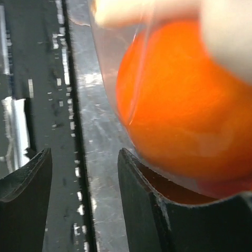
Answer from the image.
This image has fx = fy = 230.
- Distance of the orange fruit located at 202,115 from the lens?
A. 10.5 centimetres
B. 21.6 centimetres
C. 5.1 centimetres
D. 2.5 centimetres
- A.
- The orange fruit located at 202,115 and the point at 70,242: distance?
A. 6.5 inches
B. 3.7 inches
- A.
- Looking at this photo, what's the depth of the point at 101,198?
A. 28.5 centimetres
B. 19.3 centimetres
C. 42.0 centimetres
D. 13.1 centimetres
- B.
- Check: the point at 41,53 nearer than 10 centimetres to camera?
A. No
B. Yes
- A.
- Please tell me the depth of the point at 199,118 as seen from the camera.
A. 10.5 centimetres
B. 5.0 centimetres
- A.
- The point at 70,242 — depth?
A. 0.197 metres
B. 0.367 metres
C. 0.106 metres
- A.
